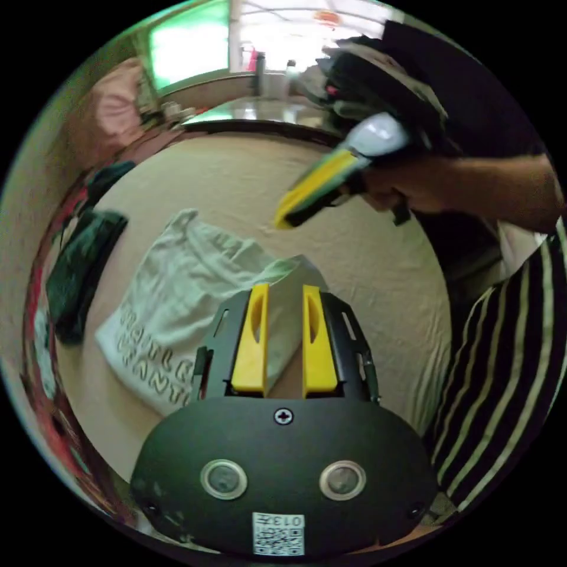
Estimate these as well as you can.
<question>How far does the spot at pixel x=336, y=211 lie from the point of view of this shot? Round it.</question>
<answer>The spot at pixel x=336, y=211 sits 37 centimetres from the camera.</answer>
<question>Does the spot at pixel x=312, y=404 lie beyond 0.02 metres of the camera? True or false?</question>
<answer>True.</answer>
